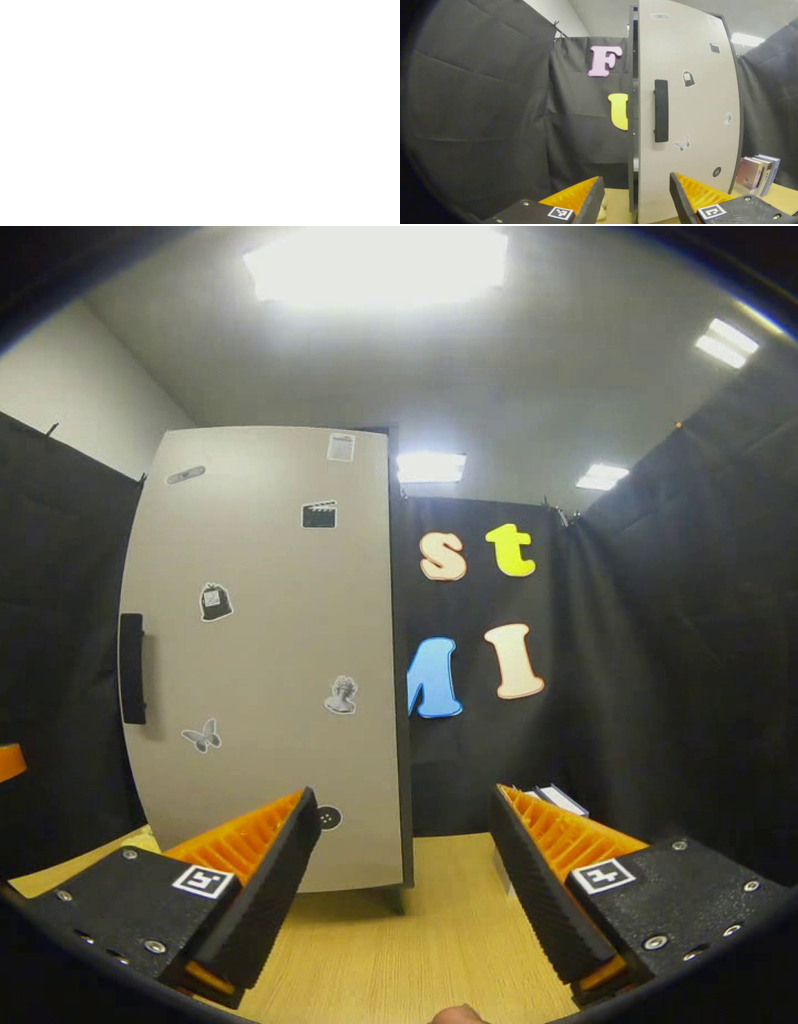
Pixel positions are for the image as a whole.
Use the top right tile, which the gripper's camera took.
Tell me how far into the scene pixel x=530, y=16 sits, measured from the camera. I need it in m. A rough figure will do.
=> 1.02m from the camera.
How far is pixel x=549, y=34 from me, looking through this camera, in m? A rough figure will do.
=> Around 1.35m.
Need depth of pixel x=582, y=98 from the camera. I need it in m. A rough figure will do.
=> Maybe 1.28m.
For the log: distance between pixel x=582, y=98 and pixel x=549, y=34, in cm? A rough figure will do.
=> It comes to 85cm.
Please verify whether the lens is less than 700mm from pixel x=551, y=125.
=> No
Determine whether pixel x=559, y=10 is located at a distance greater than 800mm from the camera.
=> Yes
